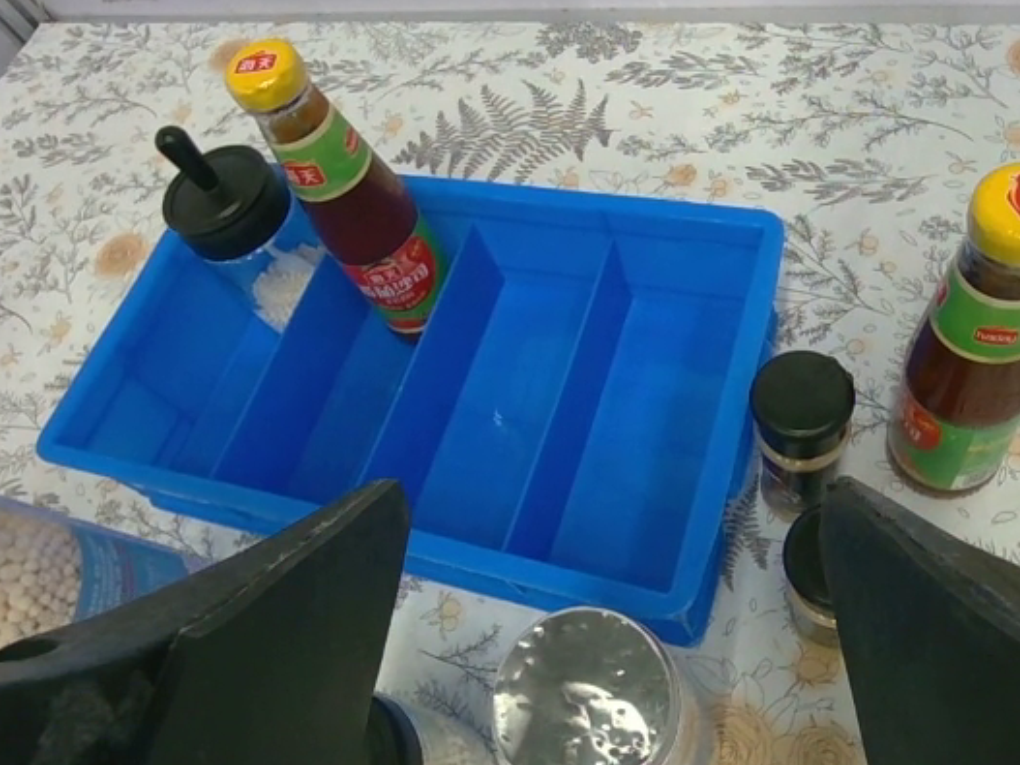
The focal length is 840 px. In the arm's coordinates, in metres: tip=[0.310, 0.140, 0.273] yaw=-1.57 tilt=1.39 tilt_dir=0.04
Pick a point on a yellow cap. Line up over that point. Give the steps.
Yellow cap: pixel (266, 76)
Where the gripper would land: (739, 714)
Error right in the picture ≈ -0.162 m
Error up in the picture ≈ 0.225 m
Picture right, in the arm's axes = (cos(yaw), sin(yaw)) = (cos(-1.57), sin(-1.57)) = (0.001, -1.000)
Picture up, in the arm's axes = (-sin(yaw), cos(yaw)) = (1.000, 0.001)
Move = error right · picture right + error up · picture up = -0.162 · (0.001, -1.000) + 0.225 · (1.000, 0.001) = (0.225, 0.162) m
Target = tip + move = (0.310, 0.140) + (0.225, 0.162) = (0.535, 0.302) m
Length of the move = √(0.225² + 0.162²) = 0.277 m
Lined up already (within 0.02 m)? 0.277 ≥ 0.02, so no
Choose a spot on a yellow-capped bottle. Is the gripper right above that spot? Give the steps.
Yellow-capped bottle: pixel (995, 326)
Where the gripper would land: (739, 714)
Error right in the picture ≈ 0.106 m
Error up in the picture ≈ 0.101 m
Picture right, in the arm's axes = (cos(yaw), sin(yaw)) = (cos(-1.57), sin(-1.57)) = (0.001, -1.000)
Picture up, in the arm's axes = (-sin(yaw), cos(yaw)) = (1.000, 0.001)
Move = error right · picture right + error up · picture up = 0.106 · (0.001, -1.000) + 0.101 · (1.000, 0.001) = (0.101, -0.106) m
Target = tip + move = (0.310, 0.140) + (0.101, -0.106) = (0.411, 0.034) m
Length of the move = √(0.101² + (-0.106)²) = 0.146 m
Lined up (within 0.02 m)? 0.146 ≥ 0.02, so no
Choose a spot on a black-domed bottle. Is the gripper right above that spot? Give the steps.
Black-domed bottle: pixel (227, 210)
Where the gripper would land: (739, 714)
Error right in the picture ≈ -0.238 m
Error up in the picture ≈ 0.237 m
Picture right, in the arm's axes = (cos(yaw), sin(yaw)) = (cos(-1.57), sin(-1.57)) = (0.001, -1.000)
Picture up, in the arm's axes = (-sin(yaw), cos(yaw)) = (1.000, 0.001)
Move = error right · picture right + error up · picture up = -0.238 · (0.001, -1.000) + 0.237 · (1.000, 0.001) = (0.237, 0.238) m
Target = tip + move = (0.310, 0.140) + (0.237, 0.238) = (0.547, 0.378) m
Length of the move = √(0.237² + 0.238²) = 0.336 m
Lined up (within 0.02 m)? 0.336 ≥ 0.02, so no
